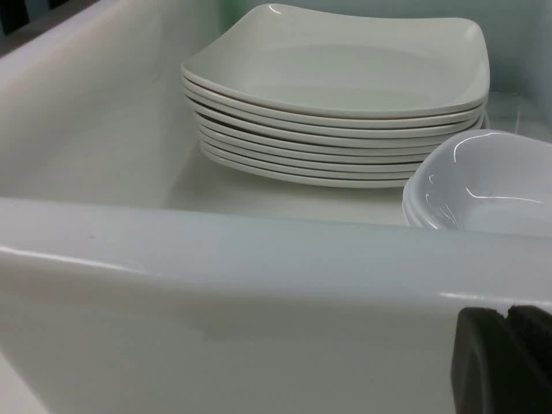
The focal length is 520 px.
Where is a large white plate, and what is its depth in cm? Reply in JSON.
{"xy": [301, 61], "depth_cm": 48.1}
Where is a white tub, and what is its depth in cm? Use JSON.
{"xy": [168, 297], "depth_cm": 12.6}
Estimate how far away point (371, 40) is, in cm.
50.0
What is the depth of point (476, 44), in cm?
46.4
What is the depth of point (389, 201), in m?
0.41
